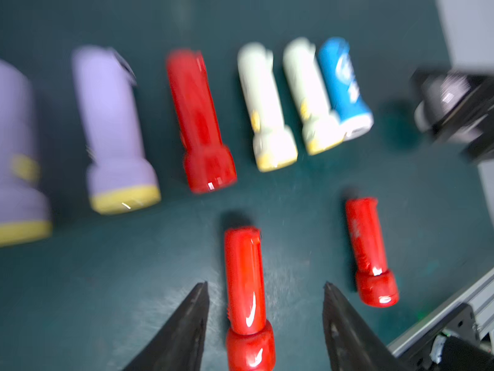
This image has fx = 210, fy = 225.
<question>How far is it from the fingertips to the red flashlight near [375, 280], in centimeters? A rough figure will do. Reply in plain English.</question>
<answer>About 21 cm straight-line.</answer>
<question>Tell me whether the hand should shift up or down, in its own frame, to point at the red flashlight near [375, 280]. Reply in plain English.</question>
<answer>You'd move down.</answer>
